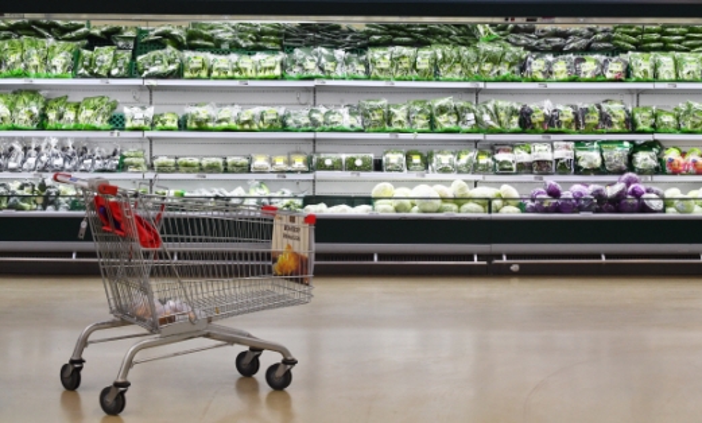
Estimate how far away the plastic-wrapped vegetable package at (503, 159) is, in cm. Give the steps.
Endpoints: (504, 145), (504, 173)
Physical size ≈ 22.7 cm
Apparent size = 173 - 145 = 28 px
Focal length ≈ 930 px
Distance = focal length * physical size / apparent size = 930 * 22.7 / 28 = 754.0 cm
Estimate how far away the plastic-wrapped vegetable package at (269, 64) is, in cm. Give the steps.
Endpoints: (253, 57), (282, 57)
Physical size ≈ 23.1 cm
Apparent size = 282 - 253 = 29 px
Distance = focal length * physical size / apparent size = 930 * 23.1 / 29 = 740.8 cm
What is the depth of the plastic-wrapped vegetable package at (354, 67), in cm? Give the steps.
Endpoints: (355, 53), (355, 79)
Physical size ≈ 20.6 cm
Apparent size = 79 - 53 = 26 px
Distance = focal length * physical size / apparent size = 930 * 20.6 / 26 = 736.8 cm
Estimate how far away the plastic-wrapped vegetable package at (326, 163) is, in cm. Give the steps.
Endpoints: (314, 162), (343, 162)
Physical size ≈ 22.4 cm
Apparent size = 343 - 314 = 29 px
Distance = focal length * physical size / apparent size = 930 * 22.4 / 29 = 718.3 cm
